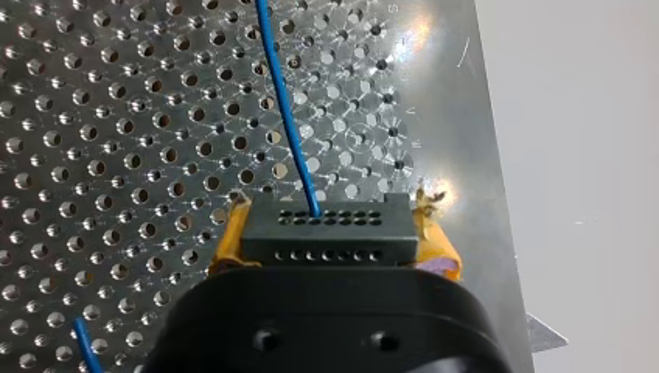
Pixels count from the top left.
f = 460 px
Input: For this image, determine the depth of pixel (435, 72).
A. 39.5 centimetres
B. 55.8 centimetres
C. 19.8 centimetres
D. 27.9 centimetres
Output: D
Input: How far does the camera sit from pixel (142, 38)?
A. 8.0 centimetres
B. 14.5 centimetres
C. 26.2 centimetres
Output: C
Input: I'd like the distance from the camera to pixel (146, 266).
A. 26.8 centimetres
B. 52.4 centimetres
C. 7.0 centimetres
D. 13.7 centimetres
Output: A
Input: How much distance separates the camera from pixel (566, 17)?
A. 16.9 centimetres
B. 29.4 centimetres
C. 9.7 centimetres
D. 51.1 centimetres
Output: B
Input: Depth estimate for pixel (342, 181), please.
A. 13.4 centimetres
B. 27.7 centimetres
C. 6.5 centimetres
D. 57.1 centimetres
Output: B
